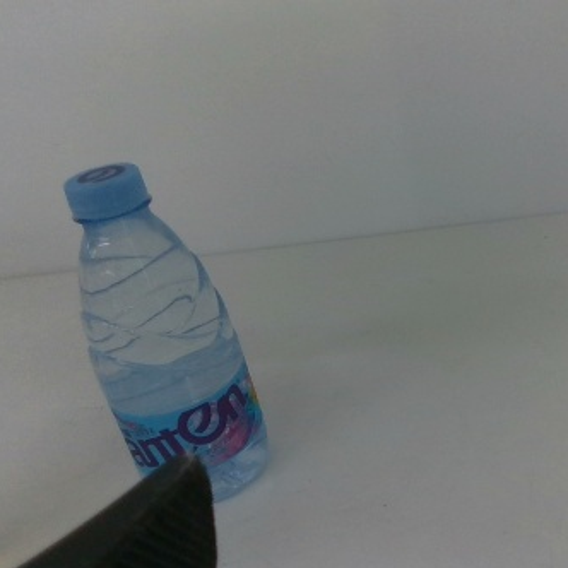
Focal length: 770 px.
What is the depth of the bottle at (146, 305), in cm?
36.0
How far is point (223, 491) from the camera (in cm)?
38.0
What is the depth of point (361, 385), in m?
0.454
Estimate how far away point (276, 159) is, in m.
0.616
